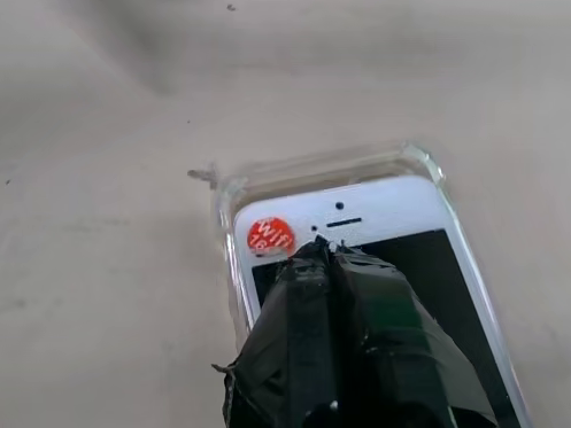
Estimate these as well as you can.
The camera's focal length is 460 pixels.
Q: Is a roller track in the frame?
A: no
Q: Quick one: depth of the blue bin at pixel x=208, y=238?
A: not in this picture
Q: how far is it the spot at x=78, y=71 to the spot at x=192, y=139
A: 3.5 centimetres
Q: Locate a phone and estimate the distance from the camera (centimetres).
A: x=379, y=214, 11.5 centimetres
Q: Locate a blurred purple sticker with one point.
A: can't see any blurred purple sticker
